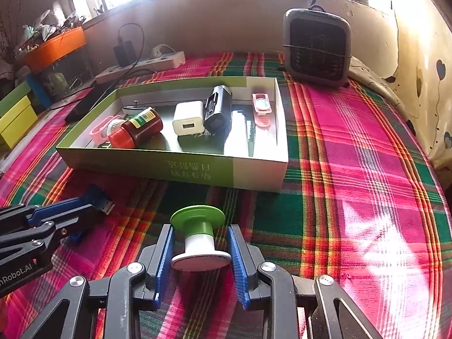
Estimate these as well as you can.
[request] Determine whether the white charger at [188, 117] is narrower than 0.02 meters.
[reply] no
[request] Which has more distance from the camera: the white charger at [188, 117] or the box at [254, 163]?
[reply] the white charger
